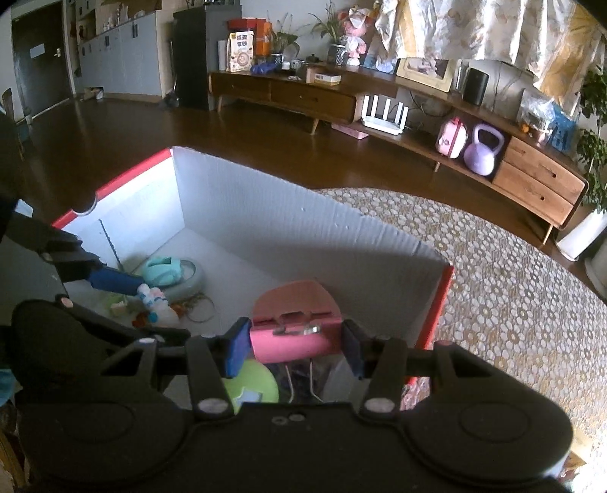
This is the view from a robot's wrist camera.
<question>Next: depth of the surface at <358, 31> minus depth of the surface at <328, 393>. (in centimeters)</question>
<answer>Around 105.2 centimeters deeper.</answer>
